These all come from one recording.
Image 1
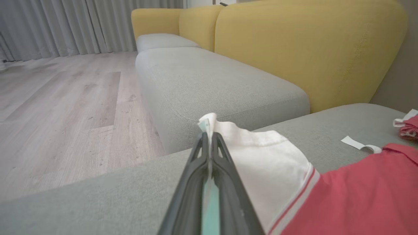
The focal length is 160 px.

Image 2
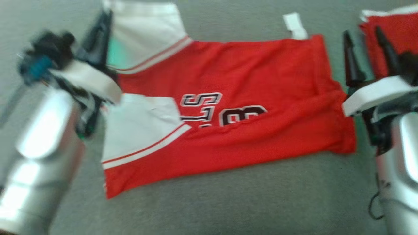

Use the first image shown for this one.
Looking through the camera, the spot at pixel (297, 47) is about 68.5 cm away.
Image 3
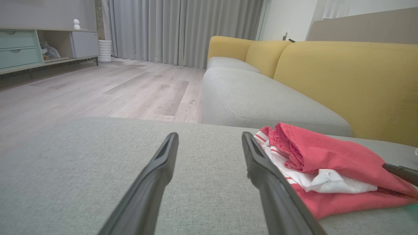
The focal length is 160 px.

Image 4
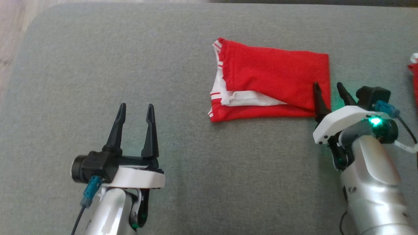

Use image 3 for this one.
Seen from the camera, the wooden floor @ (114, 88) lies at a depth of 163.7 cm.
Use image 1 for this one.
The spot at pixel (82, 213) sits 18.8 cm from the camera.
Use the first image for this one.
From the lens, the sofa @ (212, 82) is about 59.8 cm away.
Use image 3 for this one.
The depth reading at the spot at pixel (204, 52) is 337.1 cm.
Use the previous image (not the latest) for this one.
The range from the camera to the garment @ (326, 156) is 21.6 cm.
